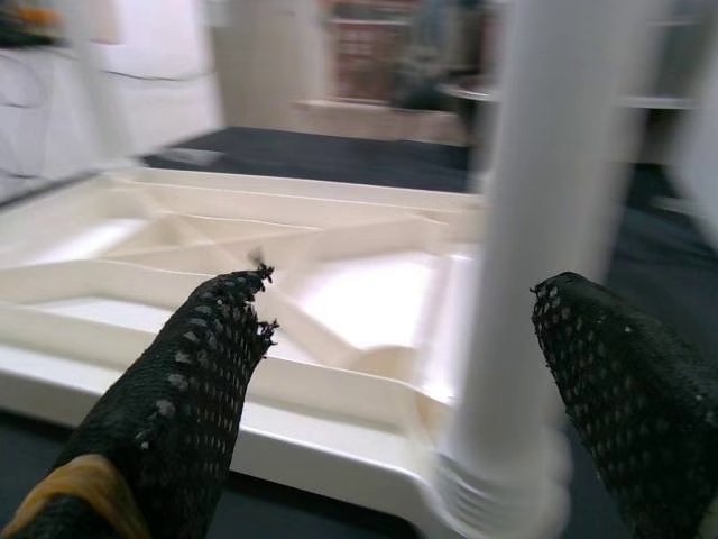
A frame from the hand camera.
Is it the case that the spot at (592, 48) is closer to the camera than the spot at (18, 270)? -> yes
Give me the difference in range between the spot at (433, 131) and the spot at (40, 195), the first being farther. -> 0.467 m
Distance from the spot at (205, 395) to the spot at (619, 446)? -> 0.063 m
